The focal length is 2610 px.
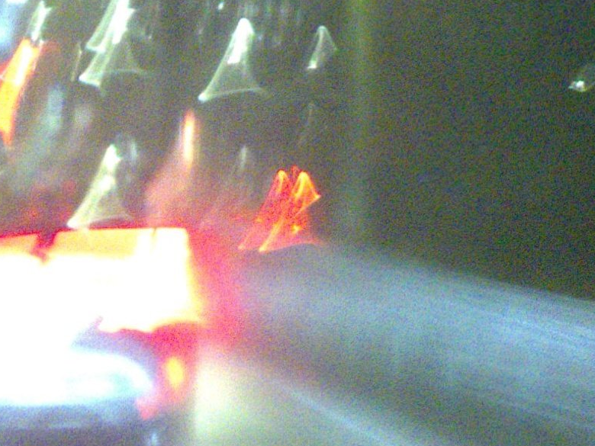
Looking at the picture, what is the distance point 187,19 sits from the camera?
38206mm

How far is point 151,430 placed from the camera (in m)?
13.2

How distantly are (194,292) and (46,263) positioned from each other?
776 mm

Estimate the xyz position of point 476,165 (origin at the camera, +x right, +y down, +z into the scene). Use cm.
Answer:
(305, -97, 4483)

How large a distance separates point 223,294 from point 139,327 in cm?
46

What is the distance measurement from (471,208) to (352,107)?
19.4 m

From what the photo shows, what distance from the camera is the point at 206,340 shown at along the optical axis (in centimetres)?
1327

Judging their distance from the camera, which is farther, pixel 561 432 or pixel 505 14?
pixel 505 14

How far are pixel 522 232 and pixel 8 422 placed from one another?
30673 mm

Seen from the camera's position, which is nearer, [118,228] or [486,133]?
[118,228]

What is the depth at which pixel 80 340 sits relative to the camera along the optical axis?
13.2 metres

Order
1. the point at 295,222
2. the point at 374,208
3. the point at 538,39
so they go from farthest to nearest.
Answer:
1. the point at 538,39
2. the point at 374,208
3. the point at 295,222

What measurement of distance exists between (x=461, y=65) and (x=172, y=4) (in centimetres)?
968

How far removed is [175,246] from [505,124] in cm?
3178

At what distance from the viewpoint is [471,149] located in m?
45.5

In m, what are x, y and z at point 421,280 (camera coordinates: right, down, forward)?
(1.92, 0.89, 40.82)

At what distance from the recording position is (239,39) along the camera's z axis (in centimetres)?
3850

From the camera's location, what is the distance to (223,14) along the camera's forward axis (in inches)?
1514

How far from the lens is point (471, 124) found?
146 feet

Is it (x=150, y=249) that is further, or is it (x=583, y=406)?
(x=583, y=406)

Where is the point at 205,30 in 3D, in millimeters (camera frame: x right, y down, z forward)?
(-1344, -2792, 38128)

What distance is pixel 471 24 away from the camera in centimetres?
4585

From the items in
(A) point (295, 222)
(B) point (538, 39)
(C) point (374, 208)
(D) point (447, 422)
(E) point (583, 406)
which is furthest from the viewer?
(B) point (538, 39)
